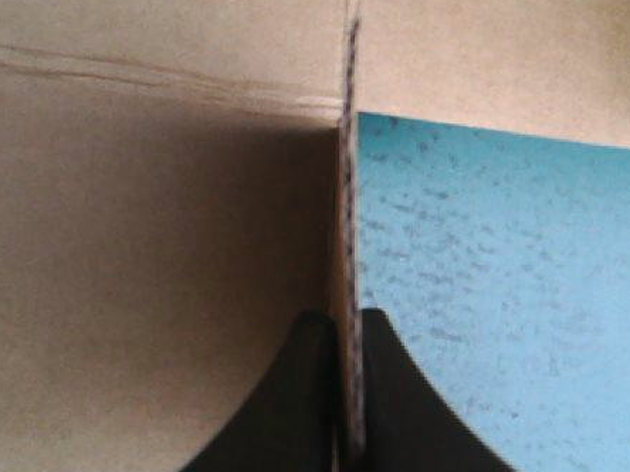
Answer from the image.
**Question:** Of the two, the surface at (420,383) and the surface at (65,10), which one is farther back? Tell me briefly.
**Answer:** The surface at (65,10), it's more distant.

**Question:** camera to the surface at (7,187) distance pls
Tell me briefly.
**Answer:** Roughly 17.5 centimeters.

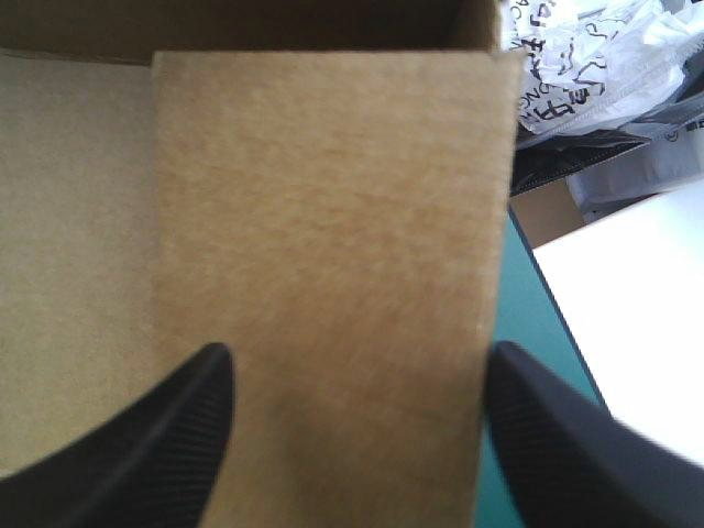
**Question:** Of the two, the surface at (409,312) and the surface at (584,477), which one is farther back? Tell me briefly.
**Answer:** The surface at (409,312), it's more distant.

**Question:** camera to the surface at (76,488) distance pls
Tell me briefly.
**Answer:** Roughly 6.7 centimeters.

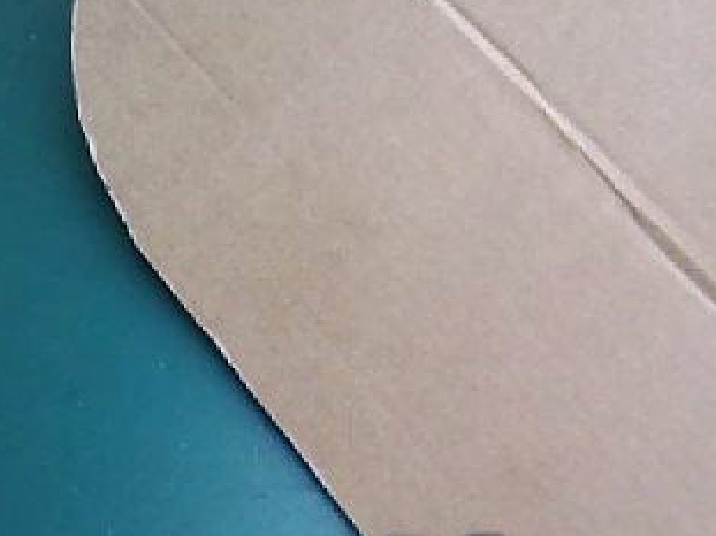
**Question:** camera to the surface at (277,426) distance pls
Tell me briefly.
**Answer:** Roughly 27.6 centimeters.

